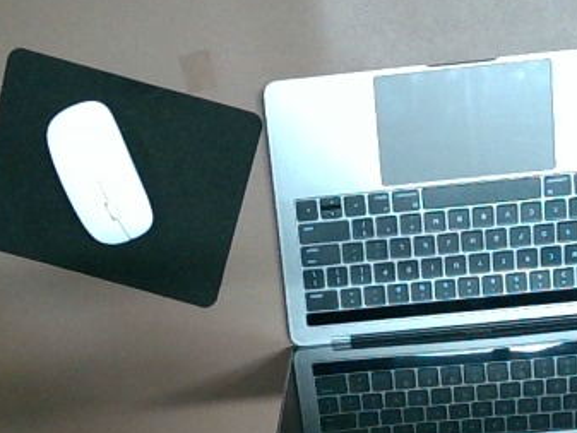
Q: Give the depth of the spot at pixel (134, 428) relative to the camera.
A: 0.558 m.
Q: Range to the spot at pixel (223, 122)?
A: 0.526 m.
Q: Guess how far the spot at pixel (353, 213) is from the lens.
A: 0.523 m.
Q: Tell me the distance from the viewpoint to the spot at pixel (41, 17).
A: 0.523 m.
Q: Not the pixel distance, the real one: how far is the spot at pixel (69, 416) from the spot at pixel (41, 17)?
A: 0.327 m.
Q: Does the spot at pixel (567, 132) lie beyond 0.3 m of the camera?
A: Yes.
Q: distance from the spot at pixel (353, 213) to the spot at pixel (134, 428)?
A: 0.262 m.
